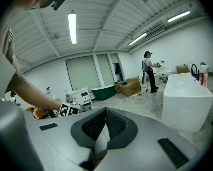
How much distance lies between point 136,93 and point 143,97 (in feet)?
1.611

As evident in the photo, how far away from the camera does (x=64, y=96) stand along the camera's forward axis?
2385mm

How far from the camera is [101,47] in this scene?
2.862 metres

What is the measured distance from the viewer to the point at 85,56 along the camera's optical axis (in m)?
2.860

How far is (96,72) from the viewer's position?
124.17 inches

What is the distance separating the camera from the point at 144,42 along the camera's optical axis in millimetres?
2414

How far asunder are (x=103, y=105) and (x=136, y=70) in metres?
3.925

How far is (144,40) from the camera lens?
8.026ft

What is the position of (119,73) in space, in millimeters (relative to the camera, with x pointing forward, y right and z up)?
(3979, 1023, 865)

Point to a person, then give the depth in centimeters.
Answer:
(149, 71), 158.2 centimeters

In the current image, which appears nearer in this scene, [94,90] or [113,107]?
[113,107]

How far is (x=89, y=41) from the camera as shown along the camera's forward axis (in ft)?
6.884

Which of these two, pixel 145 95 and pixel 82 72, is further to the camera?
pixel 82 72

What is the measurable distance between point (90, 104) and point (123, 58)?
3799 mm

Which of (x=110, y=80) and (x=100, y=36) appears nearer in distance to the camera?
(x=100, y=36)

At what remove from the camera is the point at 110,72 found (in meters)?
3.516

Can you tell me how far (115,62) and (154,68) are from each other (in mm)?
2732

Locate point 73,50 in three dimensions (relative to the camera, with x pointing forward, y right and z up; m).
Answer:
(2.282, -1.719, 1.770)
